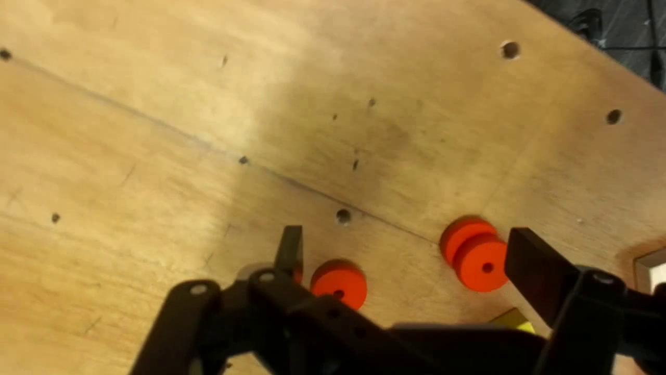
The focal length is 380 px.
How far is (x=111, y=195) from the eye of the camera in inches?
8.56

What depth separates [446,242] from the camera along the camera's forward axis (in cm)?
23.9

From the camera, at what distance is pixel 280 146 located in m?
0.217

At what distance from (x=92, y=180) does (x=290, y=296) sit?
6.63 inches

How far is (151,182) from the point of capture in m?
0.217

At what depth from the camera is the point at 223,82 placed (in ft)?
0.663

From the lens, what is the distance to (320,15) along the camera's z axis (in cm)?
19.5

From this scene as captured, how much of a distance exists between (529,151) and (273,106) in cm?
15.4

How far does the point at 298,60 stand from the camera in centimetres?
20.1

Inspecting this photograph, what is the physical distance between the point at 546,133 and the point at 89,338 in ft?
1.031

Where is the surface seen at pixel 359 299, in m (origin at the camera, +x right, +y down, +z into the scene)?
(0.016, 0.070, 0.244)

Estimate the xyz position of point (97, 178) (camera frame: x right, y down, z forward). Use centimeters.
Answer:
(-13.3, -0.6, 21.4)

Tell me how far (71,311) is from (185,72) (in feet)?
0.554

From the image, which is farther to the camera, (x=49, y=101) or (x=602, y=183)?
(x=602, y=183)

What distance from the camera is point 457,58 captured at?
208 millimetres

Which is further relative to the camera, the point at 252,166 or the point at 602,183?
the point at 602,183

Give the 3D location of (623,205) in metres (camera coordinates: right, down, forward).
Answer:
(0.185, 0.010, 0.246)

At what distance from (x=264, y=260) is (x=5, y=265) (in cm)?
15.1

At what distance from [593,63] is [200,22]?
0.213 metres

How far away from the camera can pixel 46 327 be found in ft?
0.798
